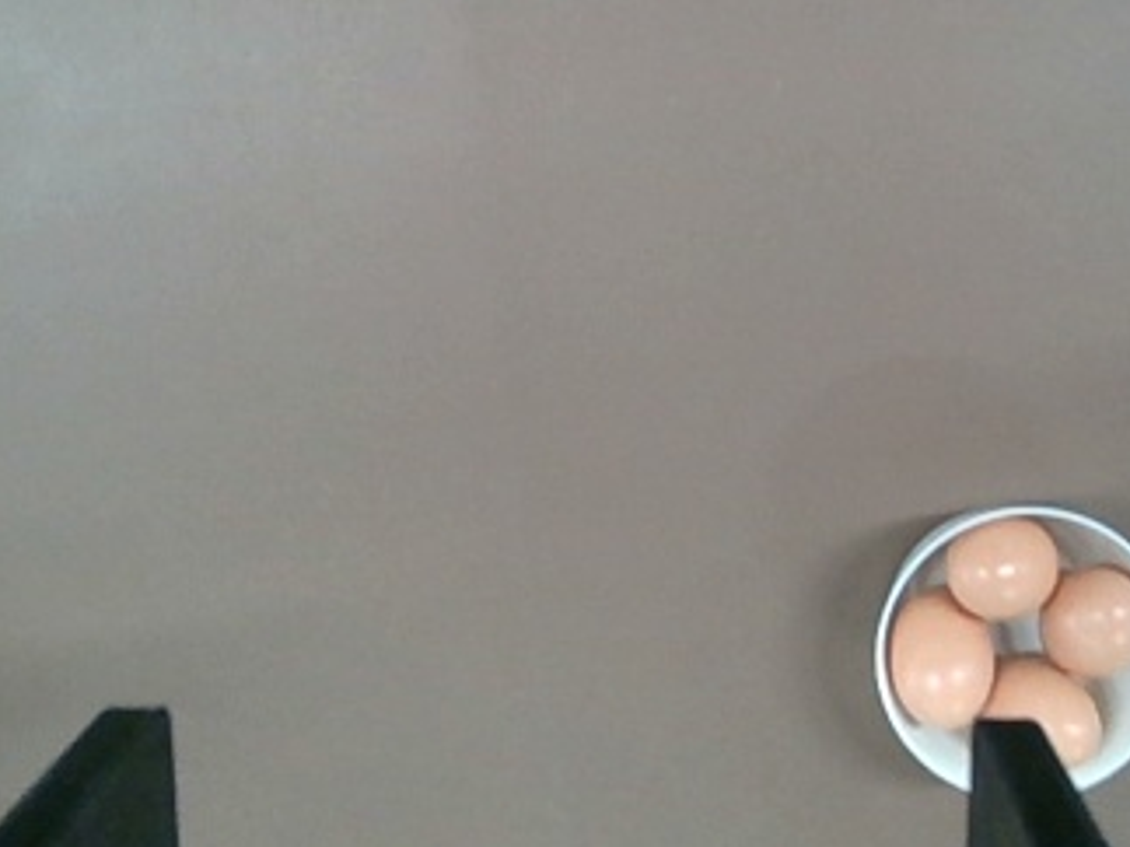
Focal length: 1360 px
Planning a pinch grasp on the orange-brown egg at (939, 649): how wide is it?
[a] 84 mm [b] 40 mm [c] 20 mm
[b] 40 mm
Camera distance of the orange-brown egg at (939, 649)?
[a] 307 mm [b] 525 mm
[b] 525 mm
